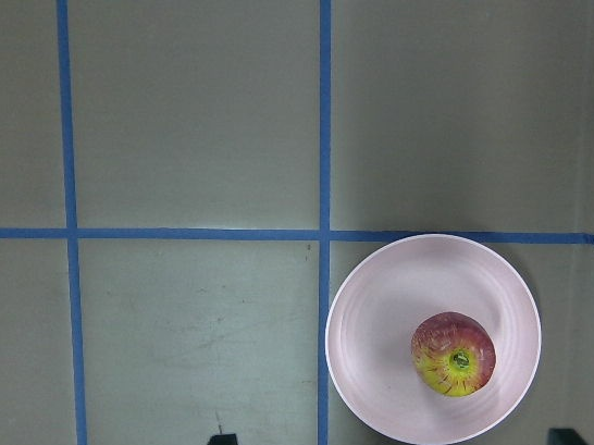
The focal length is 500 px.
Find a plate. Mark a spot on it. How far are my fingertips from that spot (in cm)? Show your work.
Where the fingertips would meet: pixel (388, 443), depth ≈ 16.0 cm
Plate: pixel (369, 328), depth ≈ 48.5 cm
Forward = object depth - fingertip depth = 48.5 - 16.0 = 32.5 cm
Right of the fingertips ≈ 0.5 cm
Down from the fingertips ≈ 0.7 cm
Distance = √(forward² + right² + down²) = √(32.5² + 0.5² + 0.7²) = 32.5 cm
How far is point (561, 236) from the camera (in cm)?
48.0
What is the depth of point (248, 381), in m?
0.496
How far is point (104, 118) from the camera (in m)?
0.467
